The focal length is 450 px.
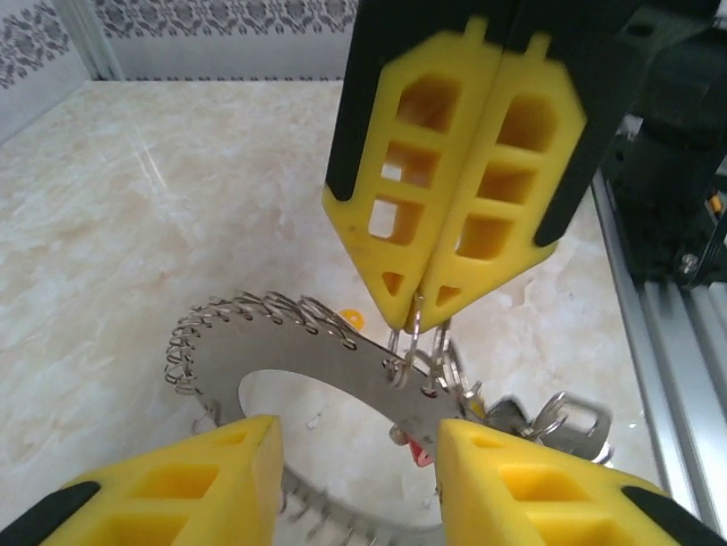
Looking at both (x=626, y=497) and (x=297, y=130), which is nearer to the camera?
(x=626, y=497)

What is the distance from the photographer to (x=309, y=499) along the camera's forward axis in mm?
246

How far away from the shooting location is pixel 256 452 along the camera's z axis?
0.075 m

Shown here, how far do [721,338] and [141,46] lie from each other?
846mm

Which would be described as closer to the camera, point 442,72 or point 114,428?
point 442,72

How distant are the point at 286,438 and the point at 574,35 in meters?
0.254

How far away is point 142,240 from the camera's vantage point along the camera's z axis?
41.5cm

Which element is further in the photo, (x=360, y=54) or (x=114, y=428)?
(x=114, y=428)

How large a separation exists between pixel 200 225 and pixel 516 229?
37.9 centimetres

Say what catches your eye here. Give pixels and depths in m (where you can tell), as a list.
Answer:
- keyring [341,370]
- metal rail [670,341]: 0.293 m
- keys [557,415]

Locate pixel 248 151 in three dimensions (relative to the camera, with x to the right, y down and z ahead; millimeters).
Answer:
(-123, -142, 508)

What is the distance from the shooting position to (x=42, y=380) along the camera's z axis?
0.316m

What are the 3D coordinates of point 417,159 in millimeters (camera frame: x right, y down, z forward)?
(12, -23, 90)

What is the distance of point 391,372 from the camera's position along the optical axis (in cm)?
11.5

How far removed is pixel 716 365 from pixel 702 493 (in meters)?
0.088

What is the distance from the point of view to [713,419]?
256 mm

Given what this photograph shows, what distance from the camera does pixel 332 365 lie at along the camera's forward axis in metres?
0.124

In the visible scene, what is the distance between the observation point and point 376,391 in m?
0.121
